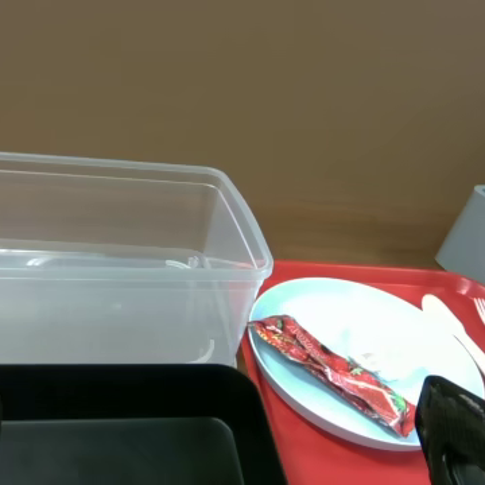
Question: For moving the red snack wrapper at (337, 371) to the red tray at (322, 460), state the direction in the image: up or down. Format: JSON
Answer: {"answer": "down"}

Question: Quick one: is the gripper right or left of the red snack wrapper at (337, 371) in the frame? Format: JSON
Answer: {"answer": "left"}

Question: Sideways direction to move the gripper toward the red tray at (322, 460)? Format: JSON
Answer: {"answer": "right"}

